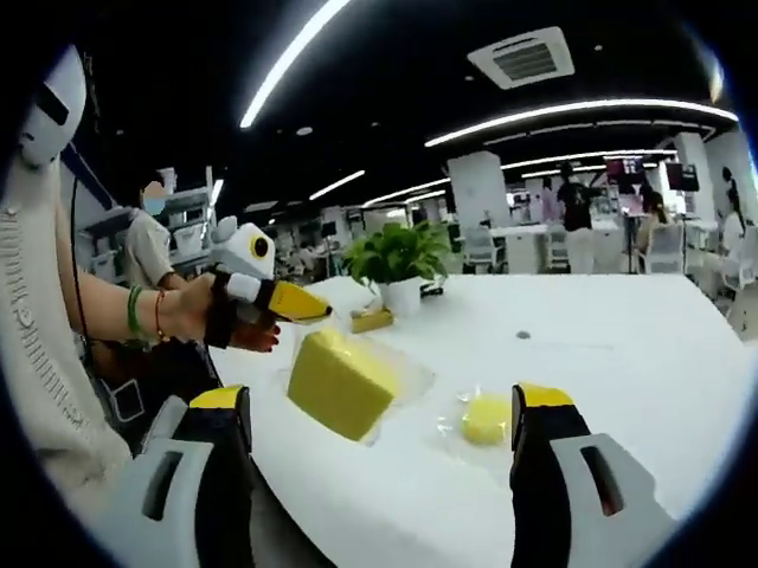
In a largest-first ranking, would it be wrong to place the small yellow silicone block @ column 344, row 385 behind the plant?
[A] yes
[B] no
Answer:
[B]
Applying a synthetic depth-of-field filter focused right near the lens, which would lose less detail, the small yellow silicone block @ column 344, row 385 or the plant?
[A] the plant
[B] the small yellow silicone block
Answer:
[B]
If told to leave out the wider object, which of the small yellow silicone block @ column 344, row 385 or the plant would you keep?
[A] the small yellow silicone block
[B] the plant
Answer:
[A]
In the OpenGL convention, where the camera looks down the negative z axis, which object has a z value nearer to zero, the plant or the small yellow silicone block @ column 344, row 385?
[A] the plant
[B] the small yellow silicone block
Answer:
[B]
